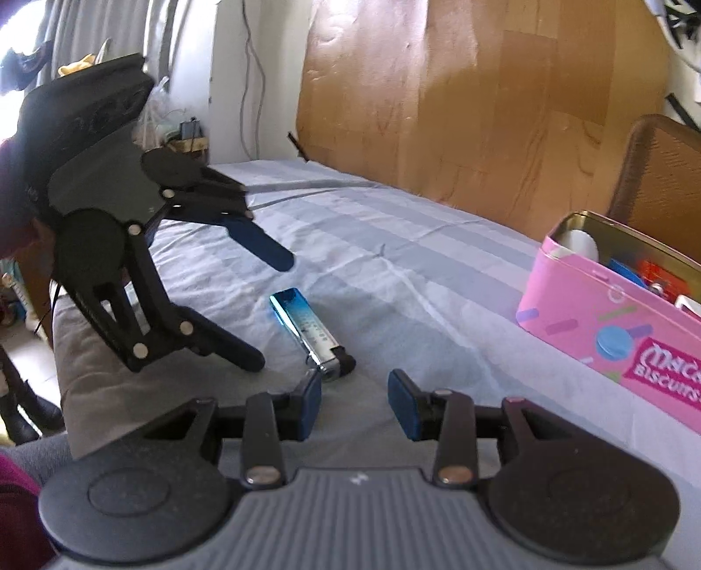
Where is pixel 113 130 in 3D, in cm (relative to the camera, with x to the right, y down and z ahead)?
(-14.1, -10.0, 12.9)

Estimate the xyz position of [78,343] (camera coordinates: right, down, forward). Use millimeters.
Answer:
(-189, 26, 160)

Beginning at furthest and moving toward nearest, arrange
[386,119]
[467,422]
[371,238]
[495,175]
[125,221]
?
[386,119]
[495,175]
[371,238]
[125,221]
[467,422]

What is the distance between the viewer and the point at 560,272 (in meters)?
0.185

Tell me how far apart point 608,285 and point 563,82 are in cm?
37.0

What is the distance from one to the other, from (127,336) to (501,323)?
0.233m

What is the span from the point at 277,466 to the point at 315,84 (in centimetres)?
78.7

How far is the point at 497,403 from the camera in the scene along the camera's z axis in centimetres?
15.8

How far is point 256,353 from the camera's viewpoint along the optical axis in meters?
0.165

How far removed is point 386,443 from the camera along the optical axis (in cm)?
13.7

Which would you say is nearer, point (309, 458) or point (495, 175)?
point (309, 458)

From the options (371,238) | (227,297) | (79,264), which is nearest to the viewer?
(79,264)

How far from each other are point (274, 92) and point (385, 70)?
0.390 metres

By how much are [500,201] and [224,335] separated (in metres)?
0.480

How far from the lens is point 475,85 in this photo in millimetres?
412

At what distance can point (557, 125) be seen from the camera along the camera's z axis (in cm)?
36.1

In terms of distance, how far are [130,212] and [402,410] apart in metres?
0.168

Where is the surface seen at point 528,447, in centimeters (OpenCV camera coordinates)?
(3.6, 3.1, 5.9)

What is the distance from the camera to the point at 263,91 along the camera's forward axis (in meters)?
0.757

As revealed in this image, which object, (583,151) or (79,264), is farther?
(583,151)

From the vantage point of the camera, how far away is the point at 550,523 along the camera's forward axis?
0.127 ft

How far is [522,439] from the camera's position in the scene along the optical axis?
0.063 metres
